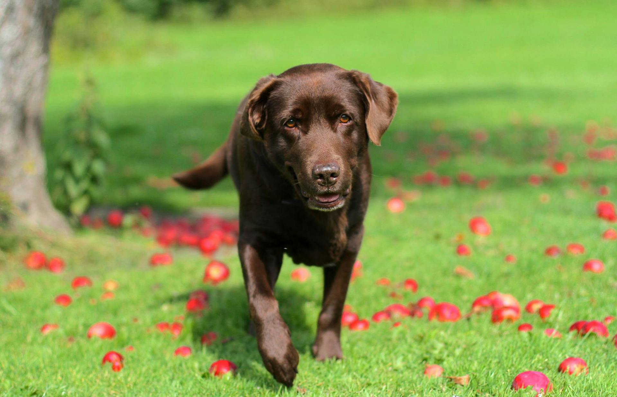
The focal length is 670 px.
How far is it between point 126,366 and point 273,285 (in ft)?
3.11

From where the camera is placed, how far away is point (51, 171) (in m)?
9.87

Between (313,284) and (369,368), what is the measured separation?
1.74 meters

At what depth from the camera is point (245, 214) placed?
3.89 meters

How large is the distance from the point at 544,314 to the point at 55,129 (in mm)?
11995

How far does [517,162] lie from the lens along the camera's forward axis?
10141 mm

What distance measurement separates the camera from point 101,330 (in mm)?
4266

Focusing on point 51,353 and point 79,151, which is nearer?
point 51,353

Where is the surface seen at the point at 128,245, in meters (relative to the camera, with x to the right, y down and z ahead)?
(-1.77, 0.46, 6.57)

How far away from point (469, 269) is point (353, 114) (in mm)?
2234

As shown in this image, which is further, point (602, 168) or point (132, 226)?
point (602, 168)

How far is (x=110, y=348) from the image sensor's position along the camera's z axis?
13.6 feet

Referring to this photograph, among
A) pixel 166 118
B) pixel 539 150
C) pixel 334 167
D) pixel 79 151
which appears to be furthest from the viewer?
pixel 166 118

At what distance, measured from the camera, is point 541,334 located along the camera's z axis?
3.88 metres

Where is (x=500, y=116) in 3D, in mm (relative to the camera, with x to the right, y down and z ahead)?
(4180, -1787, 14602)

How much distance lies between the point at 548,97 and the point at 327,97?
14.8 m

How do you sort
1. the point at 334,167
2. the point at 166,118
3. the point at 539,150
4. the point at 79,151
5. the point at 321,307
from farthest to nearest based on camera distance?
the point at 166,118, the point at 539,150, the point at 79,151, the point at 321,307, the point at 334,167

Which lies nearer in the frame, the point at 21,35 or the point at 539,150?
the point at 21,35

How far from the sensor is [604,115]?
1419 cm

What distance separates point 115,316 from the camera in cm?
477

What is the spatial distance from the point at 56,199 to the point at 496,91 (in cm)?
1430

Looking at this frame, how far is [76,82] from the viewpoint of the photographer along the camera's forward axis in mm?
22953

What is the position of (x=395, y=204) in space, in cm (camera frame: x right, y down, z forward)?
(97, 7, 752)
